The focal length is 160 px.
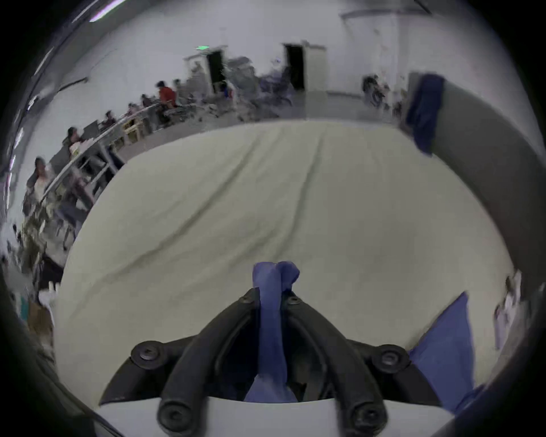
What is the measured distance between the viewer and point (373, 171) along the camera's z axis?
0.498 meters

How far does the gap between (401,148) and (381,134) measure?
0.646 feet

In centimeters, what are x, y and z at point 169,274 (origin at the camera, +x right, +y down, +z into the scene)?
(-22.0, 11.7, 28.6)

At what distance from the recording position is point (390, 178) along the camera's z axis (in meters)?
0.475

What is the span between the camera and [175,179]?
0.513 meters

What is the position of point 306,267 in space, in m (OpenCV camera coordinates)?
(0.064, 0.091, 0.296)

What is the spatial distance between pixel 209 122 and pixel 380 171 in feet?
10.950

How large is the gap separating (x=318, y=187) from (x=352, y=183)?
0.392ft

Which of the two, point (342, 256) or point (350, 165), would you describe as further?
point (350, 165)

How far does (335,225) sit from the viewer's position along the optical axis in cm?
35.5

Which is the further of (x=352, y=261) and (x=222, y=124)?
(x=222, y=124)

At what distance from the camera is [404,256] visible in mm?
288

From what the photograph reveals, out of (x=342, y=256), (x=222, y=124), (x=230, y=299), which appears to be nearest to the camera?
(x=230, y=299)

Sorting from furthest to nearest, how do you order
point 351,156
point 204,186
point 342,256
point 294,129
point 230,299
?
1. point 294,129
2. point 351,156
3. point 204,186
4. point 342,256
5. point 230,299

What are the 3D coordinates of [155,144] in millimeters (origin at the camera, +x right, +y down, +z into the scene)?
(-2345, -1498, 2455)

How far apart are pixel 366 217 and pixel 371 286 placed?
178 mm

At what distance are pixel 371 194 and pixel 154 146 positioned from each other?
3483 mm

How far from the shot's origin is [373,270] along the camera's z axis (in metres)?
0.278

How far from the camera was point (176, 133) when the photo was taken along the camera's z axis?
2.632 m

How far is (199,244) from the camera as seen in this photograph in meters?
0.335

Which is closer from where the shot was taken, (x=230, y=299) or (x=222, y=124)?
(x=230, y=299)

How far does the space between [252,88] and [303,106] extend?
6.901 feet

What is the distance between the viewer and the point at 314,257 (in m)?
0.308
